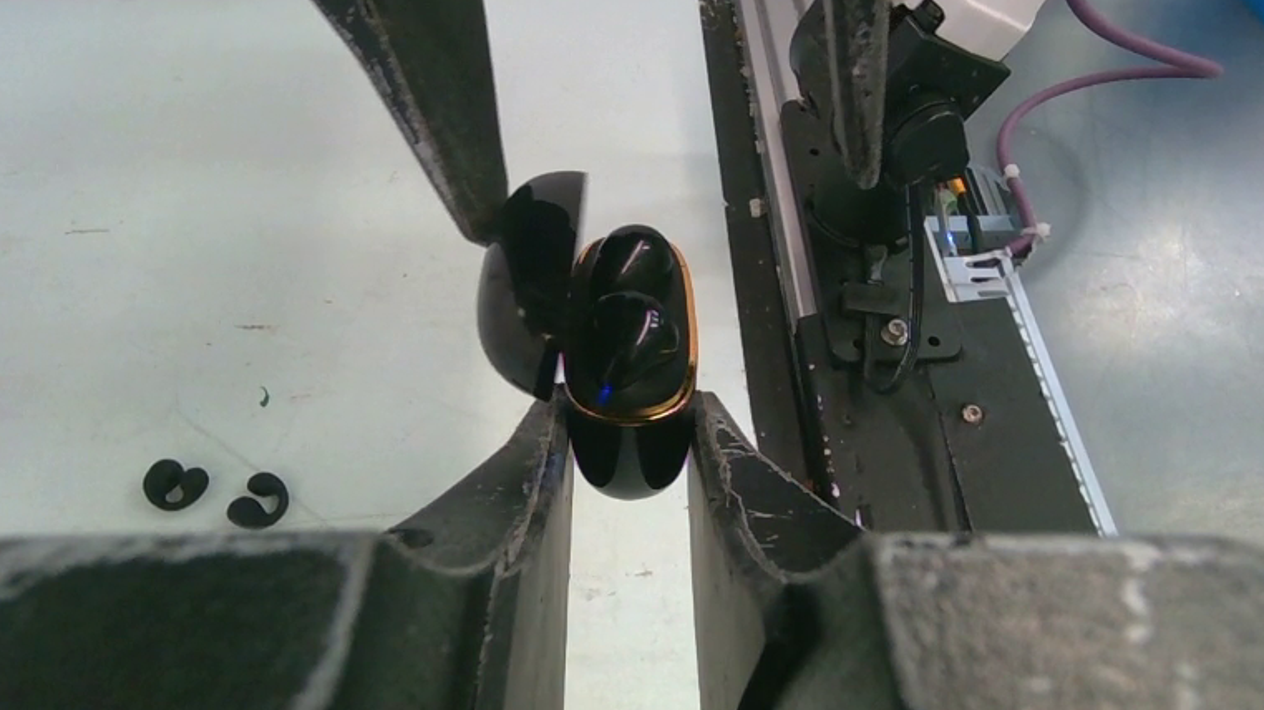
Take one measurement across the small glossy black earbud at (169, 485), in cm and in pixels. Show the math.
True size ≈ 2.7 cm
Edge pixels: (144, 477), (201, 495)
Apparent size = √((201 - 144)² + (495 - 477)²) = 60 px
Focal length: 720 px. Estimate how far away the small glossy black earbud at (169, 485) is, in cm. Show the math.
Distance from the camera = focal length · true size / apparent size = 720 · 2.7 / 60 = 32.4 cm
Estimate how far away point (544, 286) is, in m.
0.115
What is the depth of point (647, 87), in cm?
49.8
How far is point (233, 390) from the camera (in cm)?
37.0
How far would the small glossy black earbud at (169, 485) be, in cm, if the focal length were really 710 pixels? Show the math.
Distance from the camera = focal length · true size / apparent size = 710 · 2.7 / 60 = 32.0 cm
